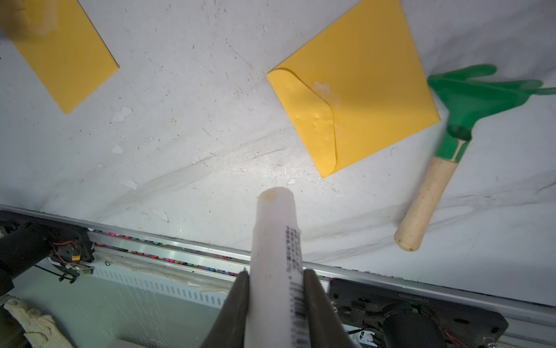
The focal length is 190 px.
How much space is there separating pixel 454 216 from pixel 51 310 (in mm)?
860

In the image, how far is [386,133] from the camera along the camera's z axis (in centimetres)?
17.7

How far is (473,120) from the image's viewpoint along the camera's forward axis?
6.20 inches

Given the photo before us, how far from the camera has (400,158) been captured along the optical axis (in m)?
0.185

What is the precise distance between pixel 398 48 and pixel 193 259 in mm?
351

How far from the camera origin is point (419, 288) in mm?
252

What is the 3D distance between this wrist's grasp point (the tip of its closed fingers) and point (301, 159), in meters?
0.129

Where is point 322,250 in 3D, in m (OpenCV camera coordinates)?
(0.060, 0.095, 0.247)

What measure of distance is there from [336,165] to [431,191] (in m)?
0.082

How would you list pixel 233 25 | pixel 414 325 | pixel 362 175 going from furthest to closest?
pixel 414 325 → pixel 362 175 → pixel 233 25

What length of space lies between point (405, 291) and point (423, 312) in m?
0.030

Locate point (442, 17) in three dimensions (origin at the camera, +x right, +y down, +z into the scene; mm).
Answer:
(122, -103, 142)

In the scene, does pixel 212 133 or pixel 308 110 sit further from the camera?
pixel 212 133

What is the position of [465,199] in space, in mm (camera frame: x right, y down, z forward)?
(185, 27, 188)

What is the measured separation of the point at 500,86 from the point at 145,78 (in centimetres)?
30.8

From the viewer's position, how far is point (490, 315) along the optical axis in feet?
0.752

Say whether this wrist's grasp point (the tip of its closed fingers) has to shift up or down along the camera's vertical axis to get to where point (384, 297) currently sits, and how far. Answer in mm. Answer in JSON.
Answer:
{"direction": "down", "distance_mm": 96}

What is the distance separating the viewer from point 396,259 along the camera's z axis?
0.230 meters

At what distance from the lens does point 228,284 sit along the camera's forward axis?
0.309m

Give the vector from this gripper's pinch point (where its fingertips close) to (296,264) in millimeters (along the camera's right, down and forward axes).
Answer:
(9, -12, -10)

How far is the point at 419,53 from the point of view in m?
0.152

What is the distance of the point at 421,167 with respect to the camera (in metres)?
0.184

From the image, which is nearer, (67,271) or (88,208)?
(88,208)

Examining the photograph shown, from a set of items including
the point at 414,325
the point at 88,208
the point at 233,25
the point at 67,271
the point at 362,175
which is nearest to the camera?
the point at 233,25

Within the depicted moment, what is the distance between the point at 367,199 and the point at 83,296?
0.611 m

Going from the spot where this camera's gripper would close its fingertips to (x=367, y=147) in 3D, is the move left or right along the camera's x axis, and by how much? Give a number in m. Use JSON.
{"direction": "right", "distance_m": 0.088}

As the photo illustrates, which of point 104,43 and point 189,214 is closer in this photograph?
point 104,43
